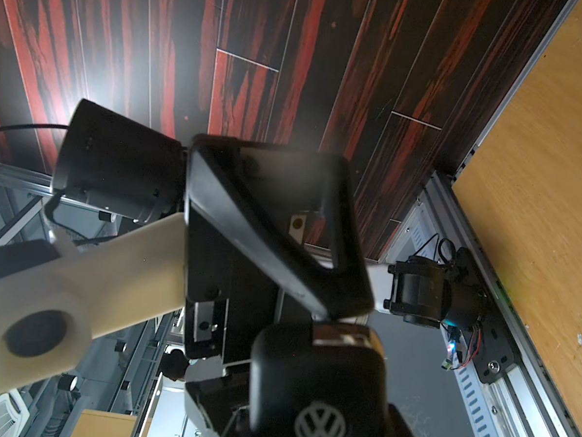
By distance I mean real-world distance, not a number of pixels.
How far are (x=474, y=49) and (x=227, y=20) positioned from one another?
0.42 m

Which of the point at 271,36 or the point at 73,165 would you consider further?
the point at 271,36

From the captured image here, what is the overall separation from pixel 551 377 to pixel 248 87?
612 millimetres

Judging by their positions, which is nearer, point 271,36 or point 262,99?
point 271,36

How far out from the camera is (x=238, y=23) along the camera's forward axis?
22.25 inches

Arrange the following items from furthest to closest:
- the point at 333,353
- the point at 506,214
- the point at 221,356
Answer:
1. the point at 506,214
2. the point at 221,356
3. the point at 333,353

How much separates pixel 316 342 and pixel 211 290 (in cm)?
9.4

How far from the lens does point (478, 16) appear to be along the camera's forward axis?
542mm

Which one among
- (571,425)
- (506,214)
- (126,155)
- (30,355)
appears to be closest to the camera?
(30,355)

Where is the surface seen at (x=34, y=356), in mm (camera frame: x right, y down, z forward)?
(-96, 48, 125)

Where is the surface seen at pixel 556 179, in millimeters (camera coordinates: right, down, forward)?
(347, -47, 414)

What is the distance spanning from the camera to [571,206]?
0.38 metres

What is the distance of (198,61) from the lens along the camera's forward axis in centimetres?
60.4

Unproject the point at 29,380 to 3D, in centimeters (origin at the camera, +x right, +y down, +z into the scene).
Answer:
(-10.0, 5.8, 12.7)

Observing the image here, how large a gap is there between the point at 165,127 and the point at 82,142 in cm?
53.7

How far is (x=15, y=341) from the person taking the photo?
119 mm

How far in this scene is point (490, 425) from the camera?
40.6 cm

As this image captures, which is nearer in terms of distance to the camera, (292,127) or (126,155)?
(126,155)

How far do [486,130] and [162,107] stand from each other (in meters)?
0.62

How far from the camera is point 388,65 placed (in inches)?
23.37

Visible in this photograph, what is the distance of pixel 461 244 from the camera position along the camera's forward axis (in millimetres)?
560

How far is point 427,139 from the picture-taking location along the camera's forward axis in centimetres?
67.1

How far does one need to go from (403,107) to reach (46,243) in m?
0.63
